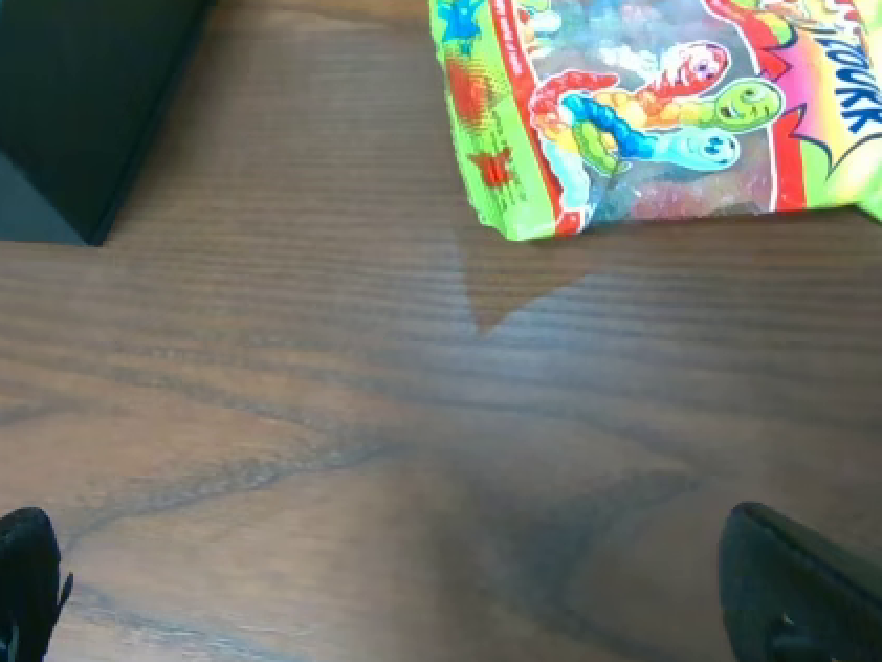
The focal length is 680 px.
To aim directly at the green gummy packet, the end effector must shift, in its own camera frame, up.
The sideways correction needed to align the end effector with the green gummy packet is 10.4cm right.
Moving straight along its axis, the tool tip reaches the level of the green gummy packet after 14.7cm.
